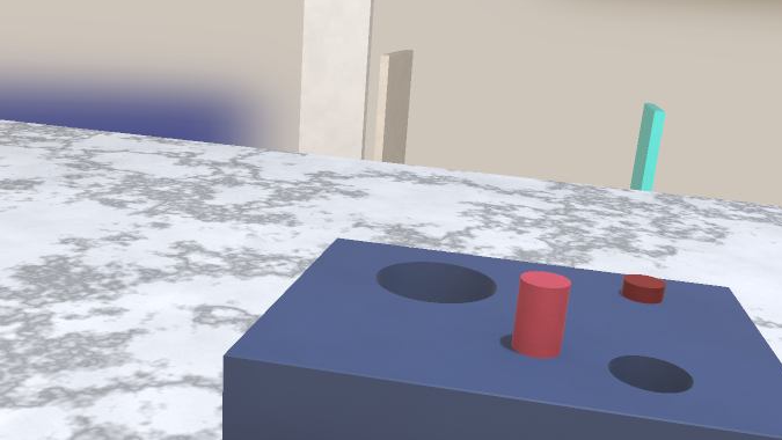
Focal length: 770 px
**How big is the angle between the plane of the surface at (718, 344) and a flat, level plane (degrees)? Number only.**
0

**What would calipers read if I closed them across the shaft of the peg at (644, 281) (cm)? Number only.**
1.8

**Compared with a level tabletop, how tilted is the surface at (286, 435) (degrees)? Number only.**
90

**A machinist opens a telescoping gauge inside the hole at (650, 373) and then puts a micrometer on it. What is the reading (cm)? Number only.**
2.8

